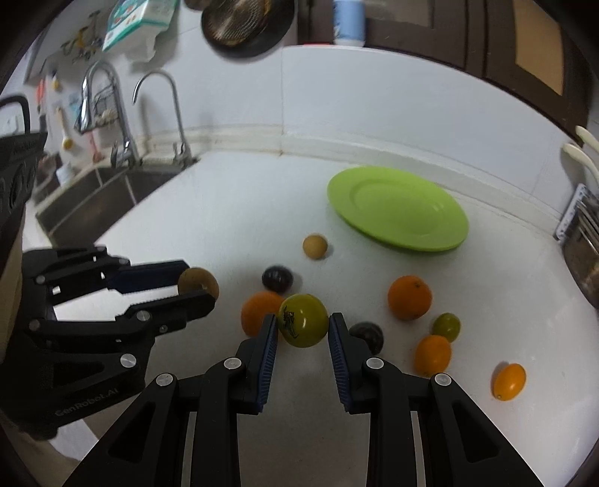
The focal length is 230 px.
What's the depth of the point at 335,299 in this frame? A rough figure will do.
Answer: 21 centimetres
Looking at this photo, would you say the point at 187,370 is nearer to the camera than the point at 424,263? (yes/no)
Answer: yes
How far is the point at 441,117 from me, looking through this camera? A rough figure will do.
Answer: 31 centimetres
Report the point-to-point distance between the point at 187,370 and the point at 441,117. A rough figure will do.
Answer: 52 centimetres
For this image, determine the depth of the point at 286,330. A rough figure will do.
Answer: 11 centimetres
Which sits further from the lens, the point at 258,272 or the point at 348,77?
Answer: the point at 348,77
